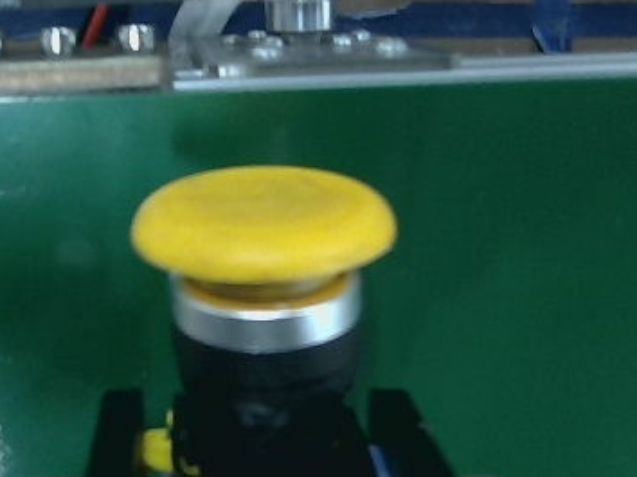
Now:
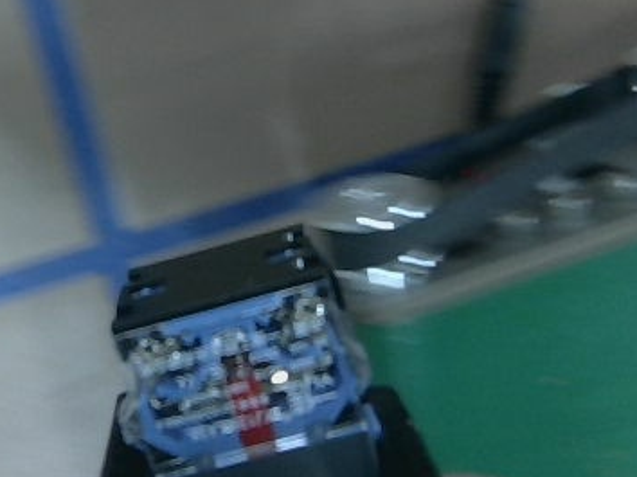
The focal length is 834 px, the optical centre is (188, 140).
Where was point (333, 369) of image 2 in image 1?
moved
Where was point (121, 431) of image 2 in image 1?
on the gripper
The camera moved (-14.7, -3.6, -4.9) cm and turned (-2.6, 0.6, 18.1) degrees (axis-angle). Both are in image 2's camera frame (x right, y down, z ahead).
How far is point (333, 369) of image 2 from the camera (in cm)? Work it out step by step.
In image 1: it moved, so can't triangulate
Estimated depth ≈ 12.1 cm
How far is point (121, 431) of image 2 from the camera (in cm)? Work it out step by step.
In image 1: it moves with the camera, so can't triangulate
Estimated depth ≈ 14.0 cm
